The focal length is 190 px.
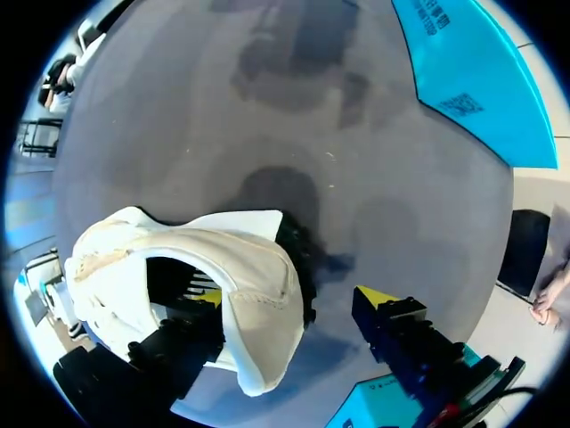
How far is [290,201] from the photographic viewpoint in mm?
157

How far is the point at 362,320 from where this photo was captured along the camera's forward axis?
0.095 meters

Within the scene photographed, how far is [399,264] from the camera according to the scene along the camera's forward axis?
176 mm

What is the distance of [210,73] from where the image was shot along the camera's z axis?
13.0 centimetres

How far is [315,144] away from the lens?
0.151 metres

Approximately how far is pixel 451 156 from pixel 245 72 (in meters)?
0.247

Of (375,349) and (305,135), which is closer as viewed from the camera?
(375,349)

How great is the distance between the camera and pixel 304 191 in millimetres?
156

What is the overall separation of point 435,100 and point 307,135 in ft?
0.537

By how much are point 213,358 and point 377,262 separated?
0.163m

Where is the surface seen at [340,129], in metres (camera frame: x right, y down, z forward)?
(0.038, -0.079, 0.150)

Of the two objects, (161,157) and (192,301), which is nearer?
(192,301)

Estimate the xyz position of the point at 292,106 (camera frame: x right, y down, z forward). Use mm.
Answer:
(-4, -99, 144)

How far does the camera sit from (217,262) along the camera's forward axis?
7.3 centimetres

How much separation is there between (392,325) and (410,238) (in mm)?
135

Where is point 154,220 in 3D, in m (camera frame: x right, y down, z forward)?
(-0.143, 0.001, 0.148)

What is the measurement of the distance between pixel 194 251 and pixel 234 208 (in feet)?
0.270

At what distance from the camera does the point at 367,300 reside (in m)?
0.093

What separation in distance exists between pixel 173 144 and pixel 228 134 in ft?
0.190

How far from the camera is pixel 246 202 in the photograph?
154mm

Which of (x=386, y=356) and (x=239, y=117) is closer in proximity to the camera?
(x=386, y=356)

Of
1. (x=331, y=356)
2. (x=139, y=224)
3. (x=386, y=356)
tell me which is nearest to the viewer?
(x=386, y=356)

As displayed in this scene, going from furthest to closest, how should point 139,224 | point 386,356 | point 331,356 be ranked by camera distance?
1. point 331,356
2. point 139,224
3. point 386,356
